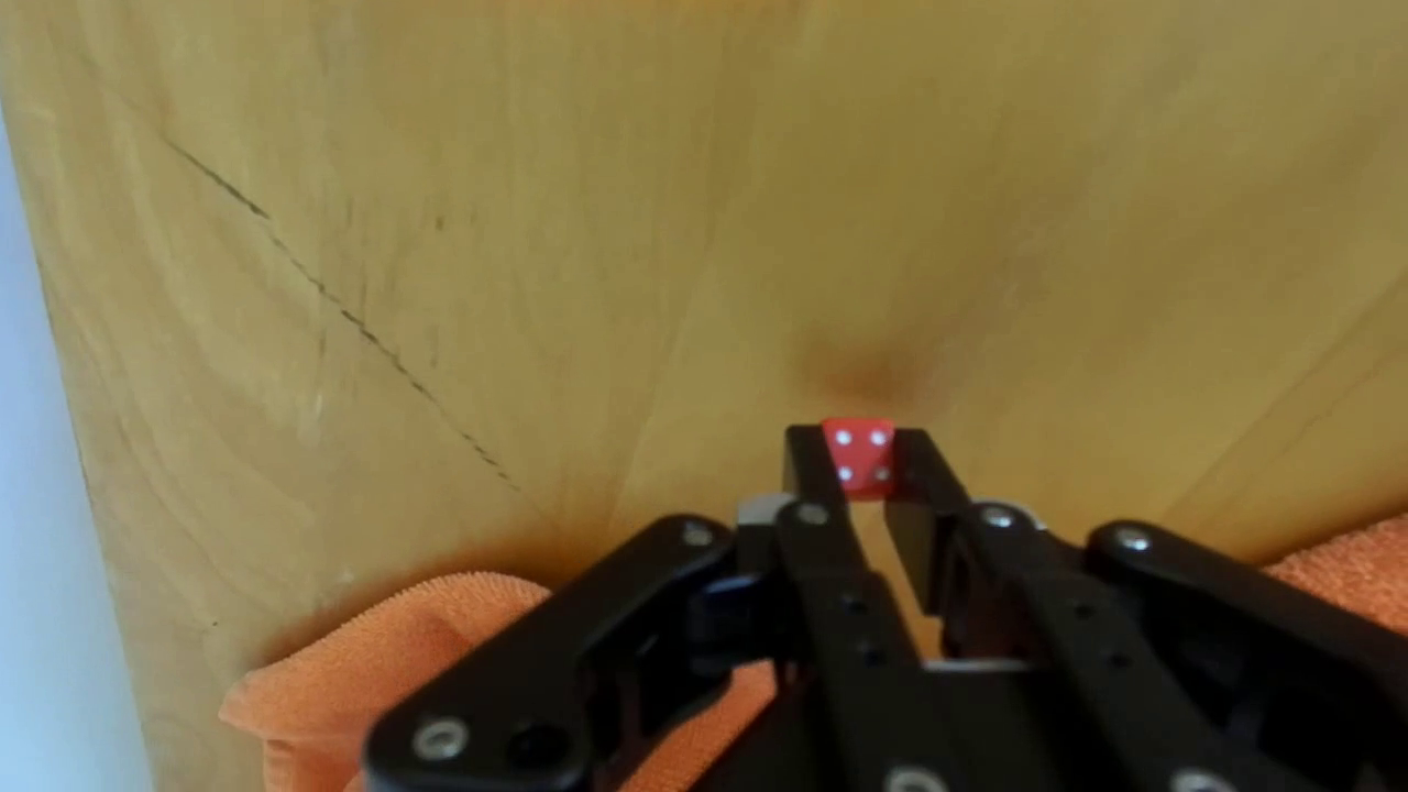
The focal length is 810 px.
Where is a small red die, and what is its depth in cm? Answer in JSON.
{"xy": [860, 452], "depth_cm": 16.3}
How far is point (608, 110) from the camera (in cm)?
15.0
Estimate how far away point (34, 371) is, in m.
0.214
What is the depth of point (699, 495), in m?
0.207
